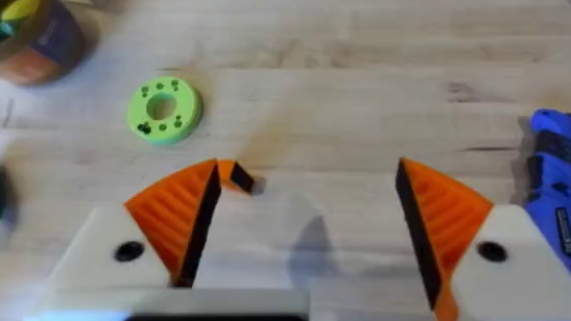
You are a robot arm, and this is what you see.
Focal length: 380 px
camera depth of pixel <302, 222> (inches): 16.8
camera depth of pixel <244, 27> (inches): 20.1
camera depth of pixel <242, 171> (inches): 15.3
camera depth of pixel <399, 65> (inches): 18.2
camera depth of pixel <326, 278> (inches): 16.0
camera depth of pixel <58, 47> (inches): 19.1
